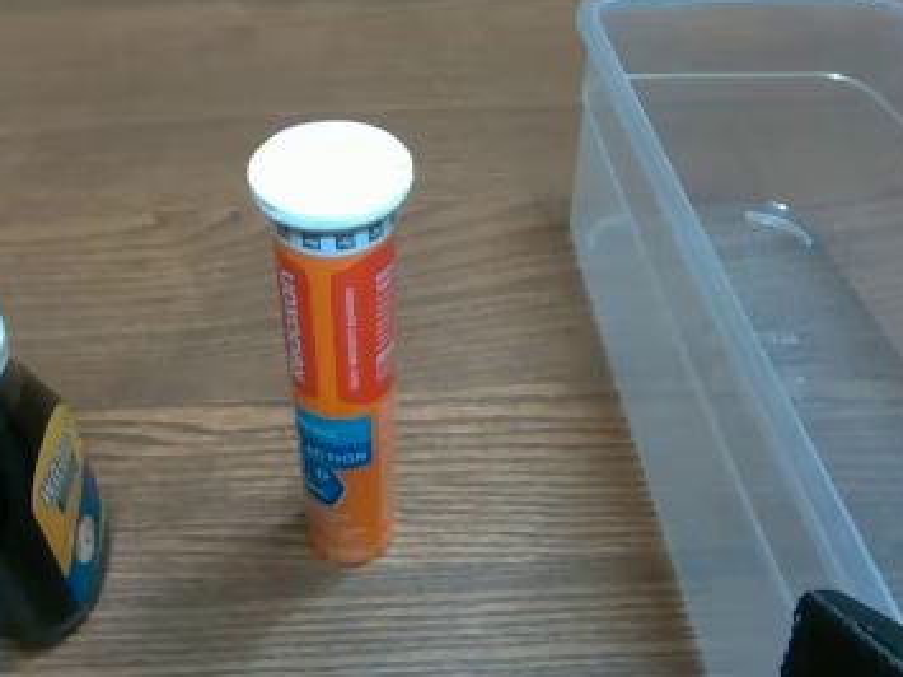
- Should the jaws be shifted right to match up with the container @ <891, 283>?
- Yes.
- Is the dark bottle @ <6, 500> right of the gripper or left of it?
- left
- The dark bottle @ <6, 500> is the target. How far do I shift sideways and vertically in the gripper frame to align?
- It's 9cm left and 5cm down.
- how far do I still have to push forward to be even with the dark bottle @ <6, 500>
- 9cm forward.
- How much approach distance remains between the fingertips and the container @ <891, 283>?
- Still 24cm.
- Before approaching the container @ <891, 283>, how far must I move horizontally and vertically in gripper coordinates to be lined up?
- Move the gripper 20cm right and 6cm down.
